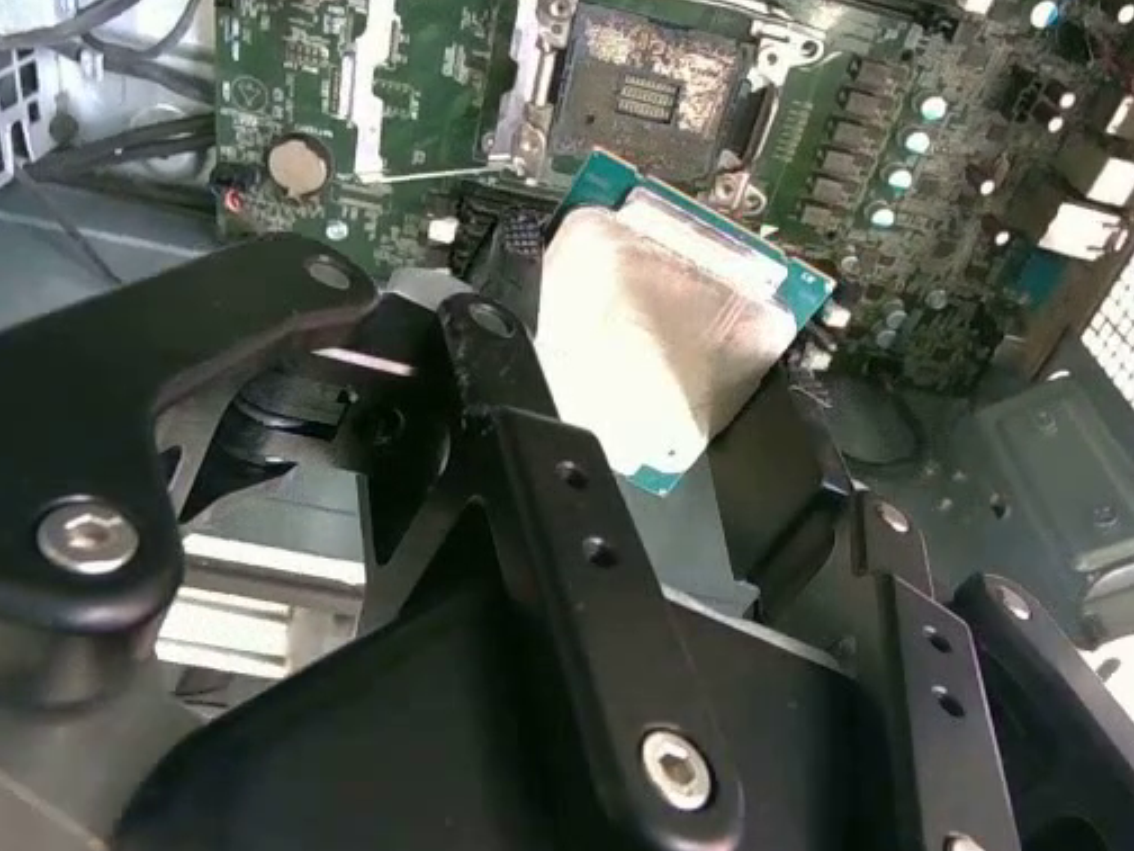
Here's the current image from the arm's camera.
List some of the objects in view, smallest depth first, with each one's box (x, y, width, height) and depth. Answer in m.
1. metal CPU socket: [549, 7, 198, 175]; 0.296 m
2. black cable: [104, 52, 112, 52]; 0.313 m
3. black cable: [36, 171, 180, 47]; 0.340 m

